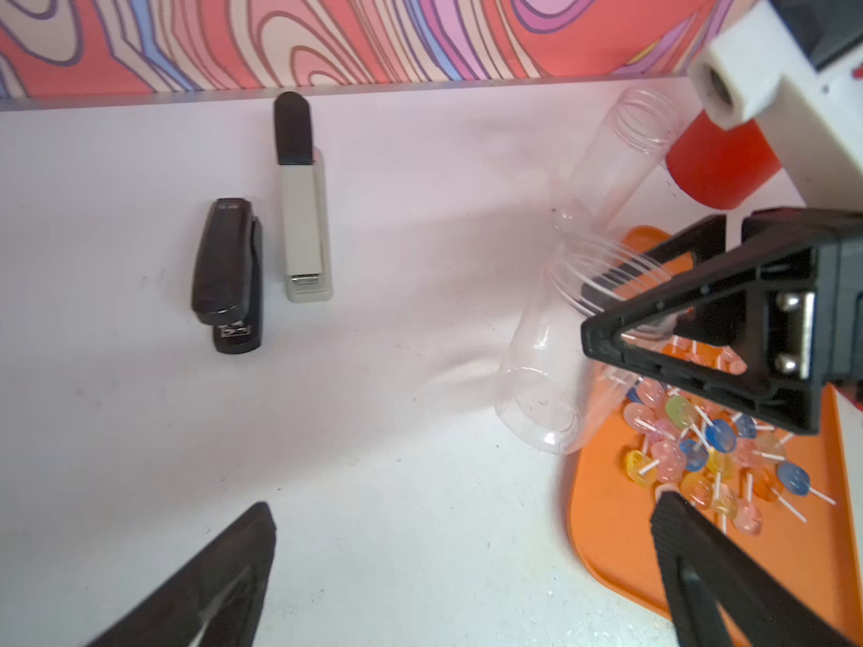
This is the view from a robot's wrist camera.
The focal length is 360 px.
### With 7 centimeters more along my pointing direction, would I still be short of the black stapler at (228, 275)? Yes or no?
yes

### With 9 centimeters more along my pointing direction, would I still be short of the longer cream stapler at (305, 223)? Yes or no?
yes

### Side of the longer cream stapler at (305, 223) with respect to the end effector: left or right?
left

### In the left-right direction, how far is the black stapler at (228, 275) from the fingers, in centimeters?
left by 14

